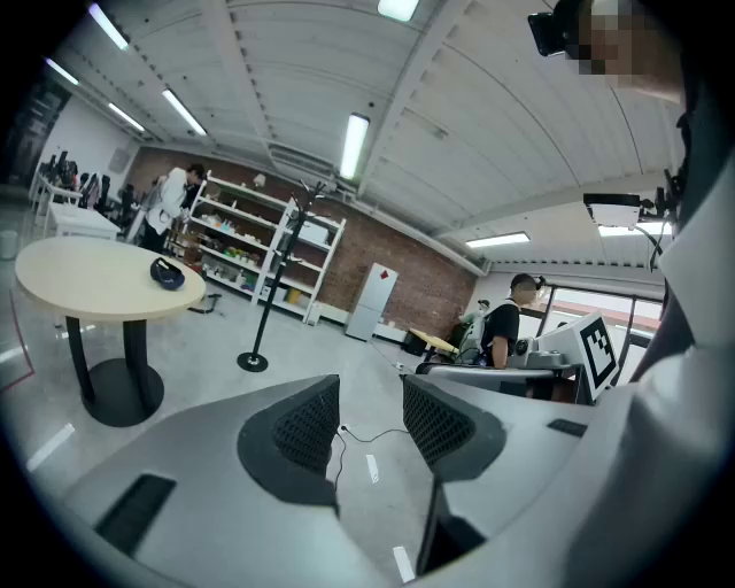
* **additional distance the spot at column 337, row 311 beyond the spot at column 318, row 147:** 1.40 m
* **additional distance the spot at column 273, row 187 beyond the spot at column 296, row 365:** 1.40 m
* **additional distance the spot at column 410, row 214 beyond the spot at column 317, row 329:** 0.57 m
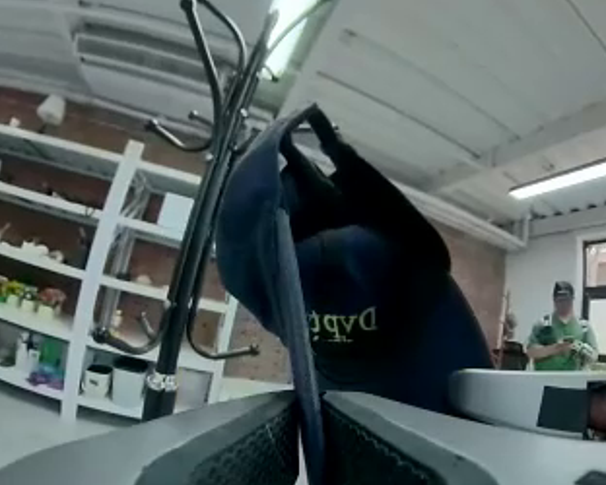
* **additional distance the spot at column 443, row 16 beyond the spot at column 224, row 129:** 0.90 m
